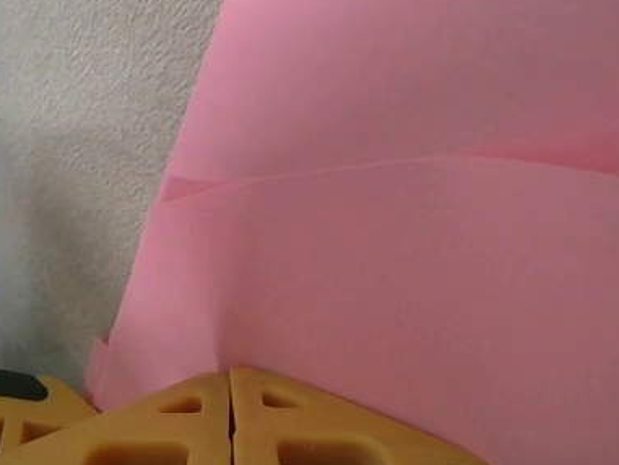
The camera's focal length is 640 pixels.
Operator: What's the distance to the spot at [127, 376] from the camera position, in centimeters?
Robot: 11.2
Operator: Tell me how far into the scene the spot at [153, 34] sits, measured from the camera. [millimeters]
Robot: 74
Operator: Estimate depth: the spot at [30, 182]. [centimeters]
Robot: 10.7
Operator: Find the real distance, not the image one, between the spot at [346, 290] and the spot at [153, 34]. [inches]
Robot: 1.5
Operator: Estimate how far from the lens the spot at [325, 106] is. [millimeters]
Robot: 63
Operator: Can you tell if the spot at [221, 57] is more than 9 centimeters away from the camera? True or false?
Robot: False.
